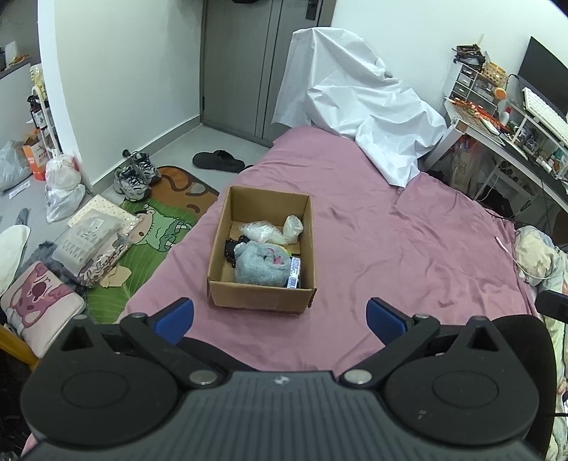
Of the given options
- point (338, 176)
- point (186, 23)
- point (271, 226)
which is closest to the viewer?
point (271, 226)

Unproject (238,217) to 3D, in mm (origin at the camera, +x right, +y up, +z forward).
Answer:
(-81, 39, 502)

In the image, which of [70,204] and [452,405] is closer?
[452,405]

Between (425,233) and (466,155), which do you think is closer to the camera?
(425,233)

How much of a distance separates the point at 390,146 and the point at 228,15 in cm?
111.9

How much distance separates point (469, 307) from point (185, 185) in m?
1.208

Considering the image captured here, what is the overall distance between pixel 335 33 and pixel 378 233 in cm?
74.2

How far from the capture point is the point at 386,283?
458mm

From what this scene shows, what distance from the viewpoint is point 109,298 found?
2.538ft

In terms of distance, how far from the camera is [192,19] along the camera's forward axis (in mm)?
1012

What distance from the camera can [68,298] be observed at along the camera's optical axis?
669 mm

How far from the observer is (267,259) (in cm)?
37.5

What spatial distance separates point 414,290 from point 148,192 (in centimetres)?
110.0

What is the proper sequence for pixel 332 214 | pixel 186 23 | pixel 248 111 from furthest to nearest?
pixel 248 111
pixel 186 23
pixel 332 214

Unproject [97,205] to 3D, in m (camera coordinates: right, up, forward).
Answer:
(-0.844, 0.146, 1.000)

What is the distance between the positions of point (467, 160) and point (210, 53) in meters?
1.460

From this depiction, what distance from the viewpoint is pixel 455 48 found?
69.6 cm

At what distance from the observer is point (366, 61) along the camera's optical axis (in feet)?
2.698

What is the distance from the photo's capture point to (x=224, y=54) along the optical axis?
1208 millimetres

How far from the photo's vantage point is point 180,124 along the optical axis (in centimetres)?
144.0

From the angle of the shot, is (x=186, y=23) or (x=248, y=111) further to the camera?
(x=248, y=111)

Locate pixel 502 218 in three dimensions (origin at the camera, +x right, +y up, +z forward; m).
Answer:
(0.727, 0.063, 0.639)

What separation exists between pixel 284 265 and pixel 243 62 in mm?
1319
